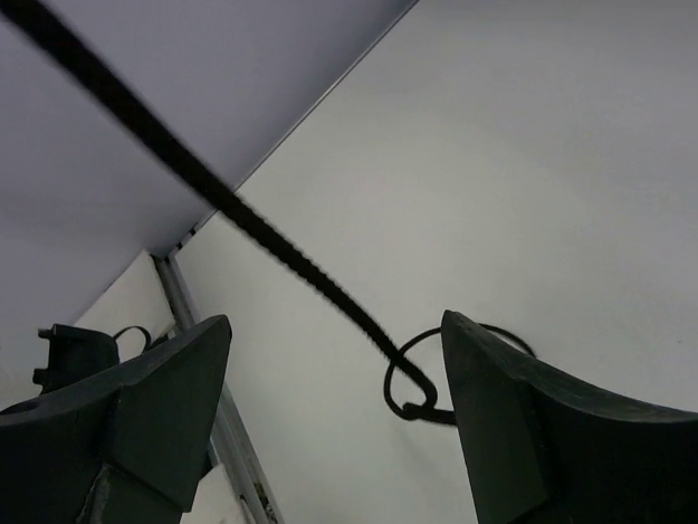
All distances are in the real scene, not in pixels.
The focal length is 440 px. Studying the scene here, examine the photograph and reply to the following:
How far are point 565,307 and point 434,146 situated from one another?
0.219 metres

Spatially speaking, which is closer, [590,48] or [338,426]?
[338,426]

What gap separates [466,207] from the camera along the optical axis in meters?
0.399

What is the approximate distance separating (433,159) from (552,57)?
14.8cm

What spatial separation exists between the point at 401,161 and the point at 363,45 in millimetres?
297

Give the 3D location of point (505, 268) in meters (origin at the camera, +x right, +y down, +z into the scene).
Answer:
(0.124, 0.005, 0.350)

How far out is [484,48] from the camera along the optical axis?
1.592 ft

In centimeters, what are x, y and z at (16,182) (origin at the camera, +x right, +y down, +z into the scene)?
(-42.0, -10.0, 55.4)

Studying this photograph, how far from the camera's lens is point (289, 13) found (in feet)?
1.957

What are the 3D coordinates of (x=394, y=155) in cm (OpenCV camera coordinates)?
(5.0, -11.5, 48.2)

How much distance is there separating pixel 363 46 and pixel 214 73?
228 millimetres

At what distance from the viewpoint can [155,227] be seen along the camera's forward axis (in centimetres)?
66.8

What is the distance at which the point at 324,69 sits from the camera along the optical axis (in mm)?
659

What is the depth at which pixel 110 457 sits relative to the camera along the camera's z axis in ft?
0.250

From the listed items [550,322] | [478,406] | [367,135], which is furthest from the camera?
[367,135]

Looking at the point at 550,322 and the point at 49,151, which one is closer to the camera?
the point at 550,322

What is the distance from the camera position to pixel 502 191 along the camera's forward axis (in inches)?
15.21

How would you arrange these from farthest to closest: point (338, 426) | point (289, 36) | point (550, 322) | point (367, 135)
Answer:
point (289, 36) → point (367, 135) → point (338, 426) → point (550, 322)

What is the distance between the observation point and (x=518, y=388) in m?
0.085

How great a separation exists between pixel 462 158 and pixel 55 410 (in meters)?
0.409

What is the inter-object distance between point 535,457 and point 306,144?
549 mm

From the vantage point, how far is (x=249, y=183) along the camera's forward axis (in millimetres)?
612
